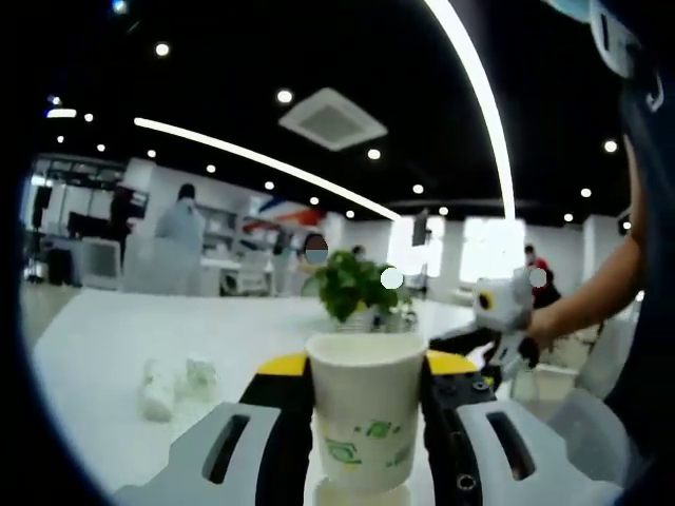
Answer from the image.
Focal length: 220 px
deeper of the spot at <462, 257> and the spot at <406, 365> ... the spot at <462, 257>
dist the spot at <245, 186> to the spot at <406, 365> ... 5.69 metres
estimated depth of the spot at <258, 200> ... 5.02 metres
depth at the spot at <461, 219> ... 5.31 metres
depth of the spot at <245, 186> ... 4.68 metres
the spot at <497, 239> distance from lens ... 4.67 metres
